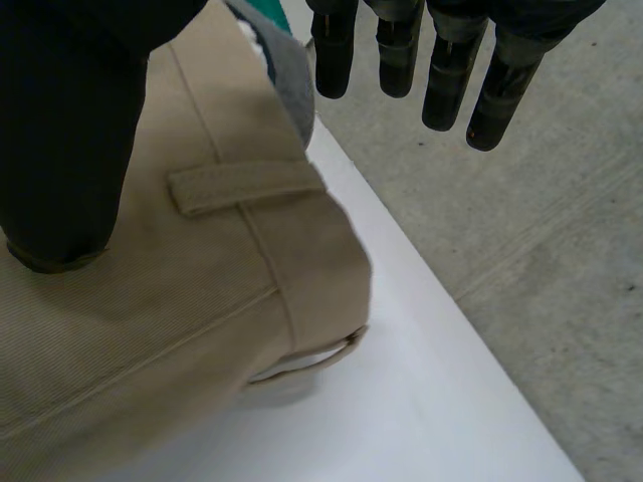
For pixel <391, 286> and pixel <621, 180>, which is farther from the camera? pixel <621, 180>
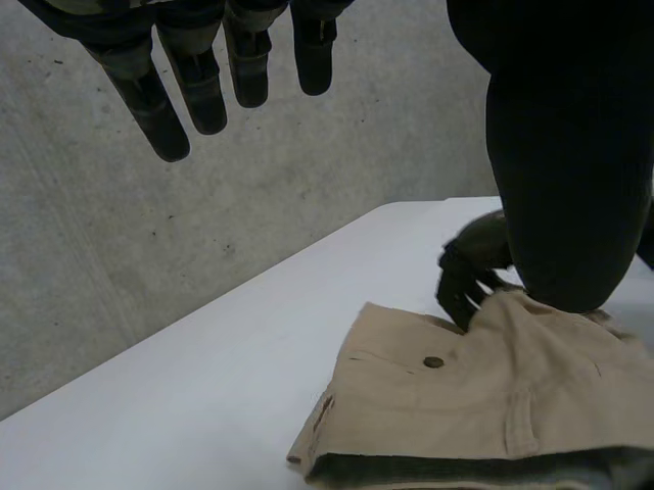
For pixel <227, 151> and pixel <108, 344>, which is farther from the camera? pixel <227, 151>
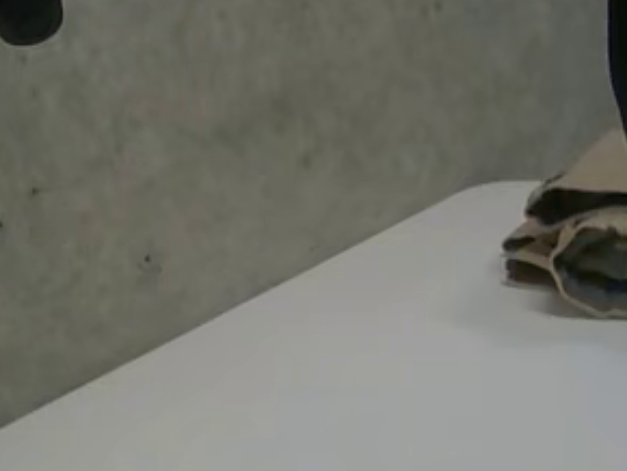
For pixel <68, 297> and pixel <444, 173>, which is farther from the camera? pixel <444, 173>
